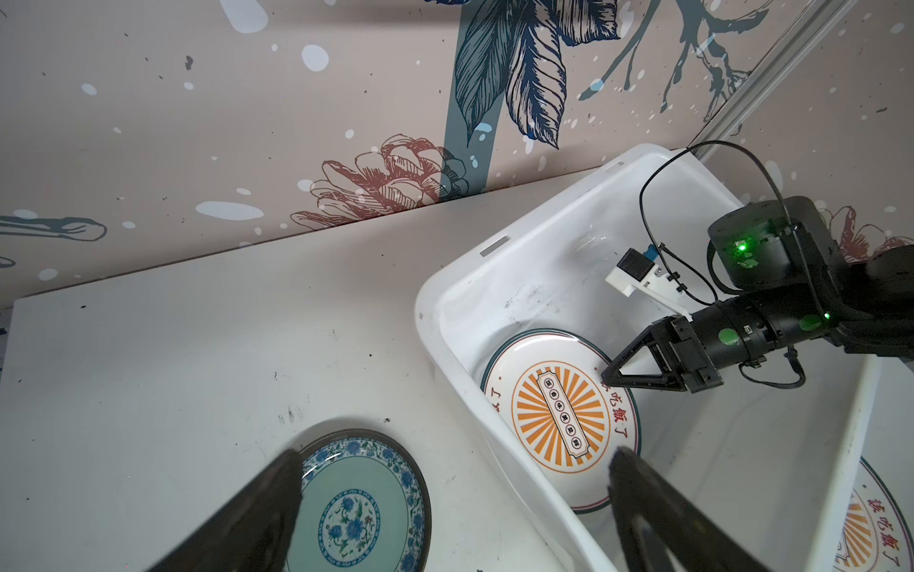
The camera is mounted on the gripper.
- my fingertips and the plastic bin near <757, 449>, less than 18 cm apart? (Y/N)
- N.
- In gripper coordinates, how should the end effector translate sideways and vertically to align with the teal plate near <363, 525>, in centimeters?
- It's 8 cm left and 23 cm down.
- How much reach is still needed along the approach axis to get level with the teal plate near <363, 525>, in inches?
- Roughly 4 in.
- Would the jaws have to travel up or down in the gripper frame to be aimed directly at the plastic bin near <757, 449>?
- You'd move down.
